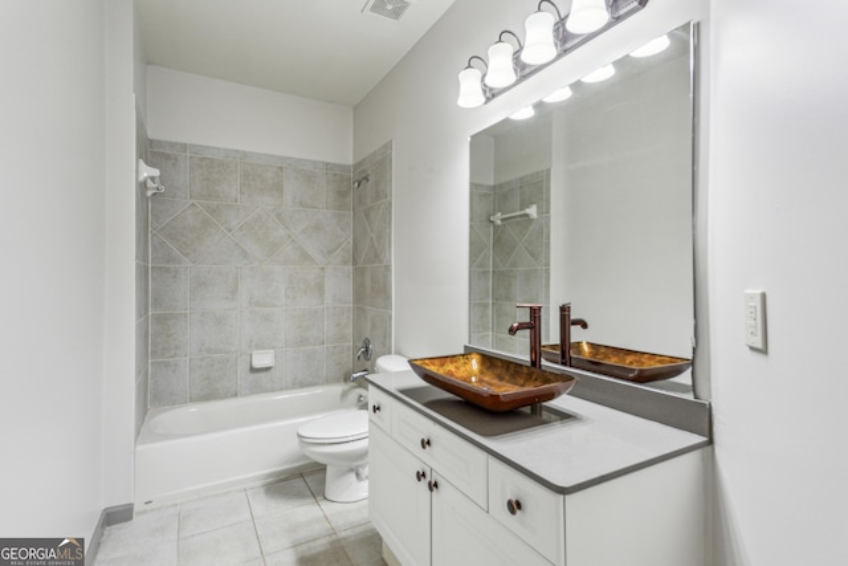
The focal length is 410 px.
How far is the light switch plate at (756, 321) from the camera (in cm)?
89.1
